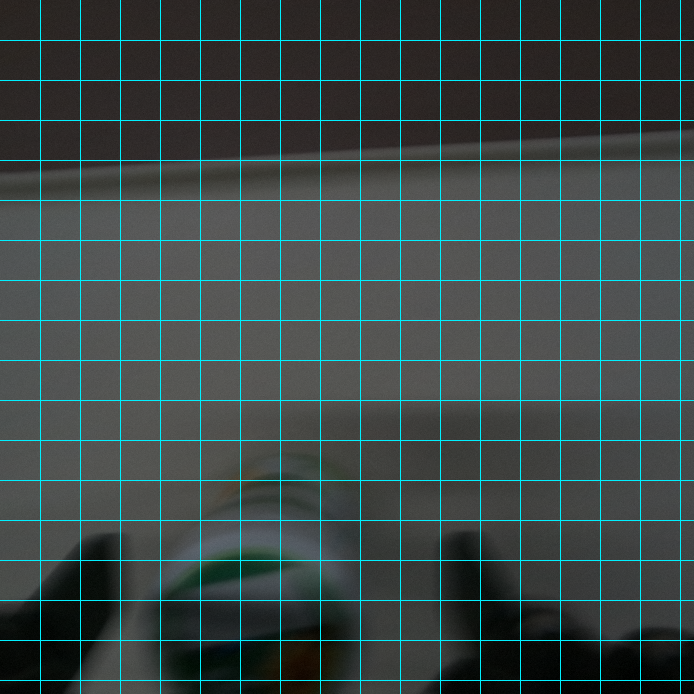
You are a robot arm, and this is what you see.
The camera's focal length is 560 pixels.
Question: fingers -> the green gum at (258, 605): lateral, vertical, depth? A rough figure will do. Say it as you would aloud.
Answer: left by zero centimetres, down by zero centimetres, back by three centimetres

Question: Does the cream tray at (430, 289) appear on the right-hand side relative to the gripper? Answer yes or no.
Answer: yes

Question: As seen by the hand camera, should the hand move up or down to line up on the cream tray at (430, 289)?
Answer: up

